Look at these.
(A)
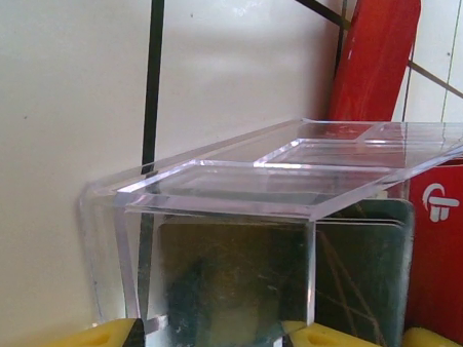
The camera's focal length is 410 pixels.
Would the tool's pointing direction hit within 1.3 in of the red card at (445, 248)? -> No
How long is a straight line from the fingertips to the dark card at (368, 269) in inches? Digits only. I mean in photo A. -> 1.5
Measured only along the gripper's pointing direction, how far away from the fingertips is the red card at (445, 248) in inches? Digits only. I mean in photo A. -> 0.7
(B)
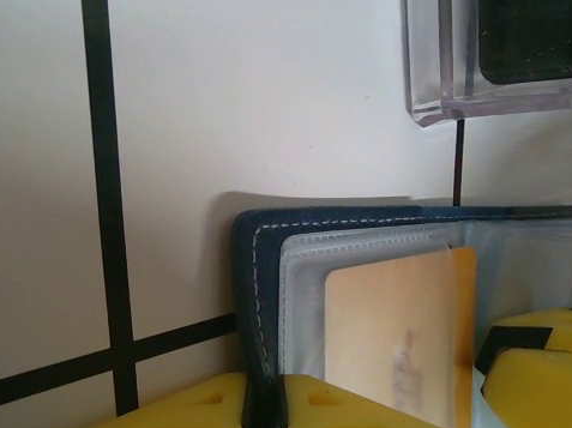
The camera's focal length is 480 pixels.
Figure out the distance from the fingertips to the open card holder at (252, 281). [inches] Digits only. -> 1.0
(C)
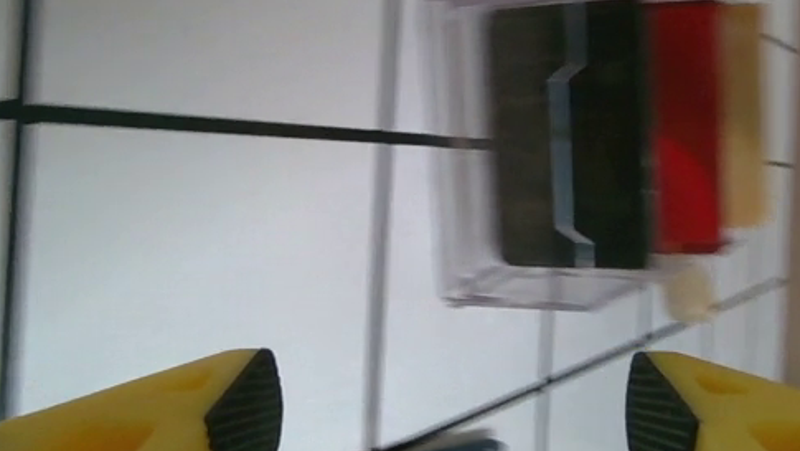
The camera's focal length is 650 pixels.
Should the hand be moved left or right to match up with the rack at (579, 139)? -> right
